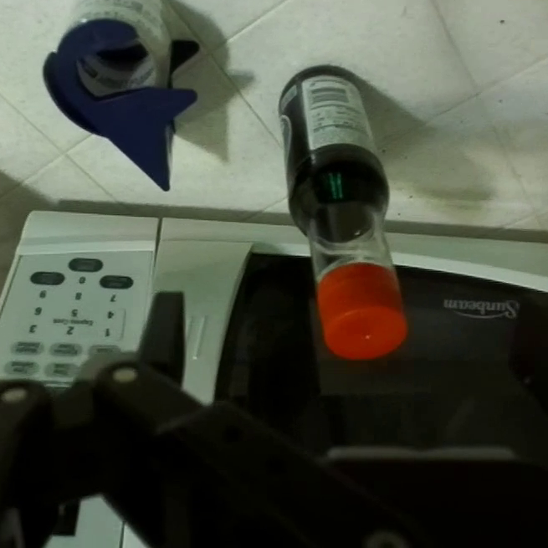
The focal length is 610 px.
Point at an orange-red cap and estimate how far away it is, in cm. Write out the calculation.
Pixel: (358, 294)
Endpoints: (352, 263), (371, 358)
Size in the image = √((371 − 352)² + (358 − 263)²) = 97 px
True size ≈ 3.8 cm
Depth = focal length × true size ÷ size in the image = 610 × 3.8 ÷ 97 = 23.9 cm
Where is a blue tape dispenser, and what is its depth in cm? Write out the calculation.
Pixel: (87, 68)
Endpoints: (93, 133), (168, 33)
Size in the image = √((168 − 93)² + (133 − 33)²) = 125 px
True size ≈ 6.0 cm
Depth = focal length × true size ÷ size in the image = 610 × 6.0 ÷ 125 = 29.3 cm
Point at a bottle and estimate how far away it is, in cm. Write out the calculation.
Pixel: (336, 178)
Endpoints: (293, 219), (386, 207)
Size in the image = √((386 − 293)² + (219 − 207)²) = 94 px
True size ≈ 4.3 cm
Depth = focal length × true size ÷ size in the image = 610 × 4.3 ÷ 94 = 27.9 cm
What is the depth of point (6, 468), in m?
0.09
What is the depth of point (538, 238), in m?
0.44
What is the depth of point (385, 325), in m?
0.23
